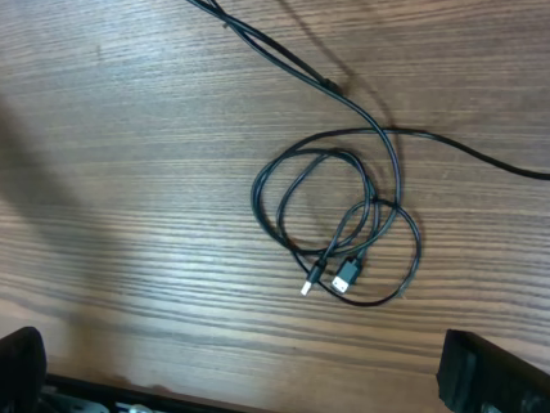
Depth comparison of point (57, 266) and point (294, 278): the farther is point (57, 266).
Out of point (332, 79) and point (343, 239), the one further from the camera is point (343, 239).
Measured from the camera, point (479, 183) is 27.5 cm away.
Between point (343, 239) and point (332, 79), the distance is 11.8 cm.
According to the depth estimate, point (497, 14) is 23.5 cm from the camera.
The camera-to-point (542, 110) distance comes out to 24.9 cm.
